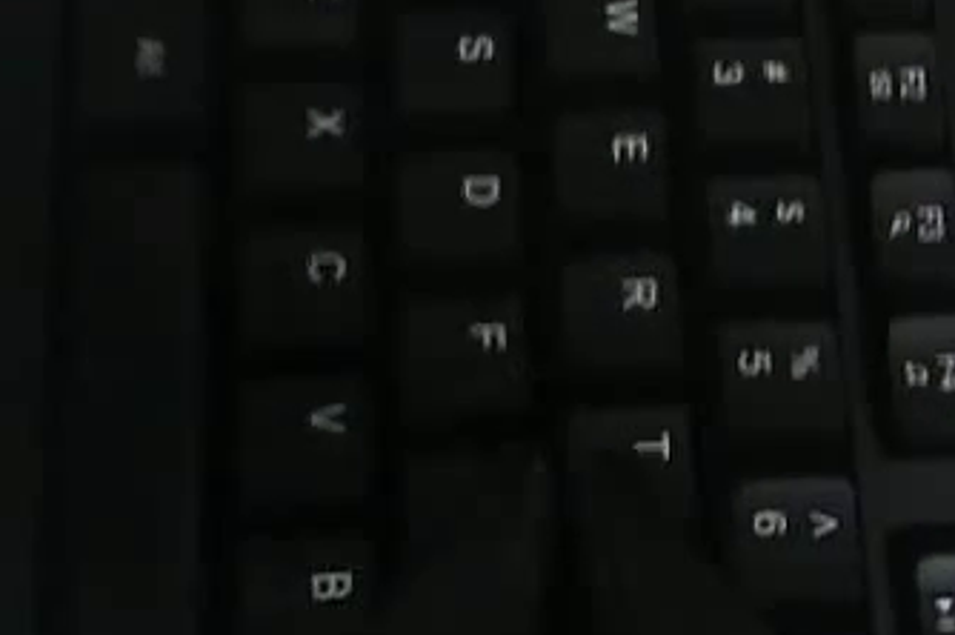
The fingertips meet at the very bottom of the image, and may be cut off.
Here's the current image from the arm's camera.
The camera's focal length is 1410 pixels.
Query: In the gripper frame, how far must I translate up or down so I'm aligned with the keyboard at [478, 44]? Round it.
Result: Up by 3 centimeters.
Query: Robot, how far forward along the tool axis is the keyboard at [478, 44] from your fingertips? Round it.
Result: 7 centimeters.
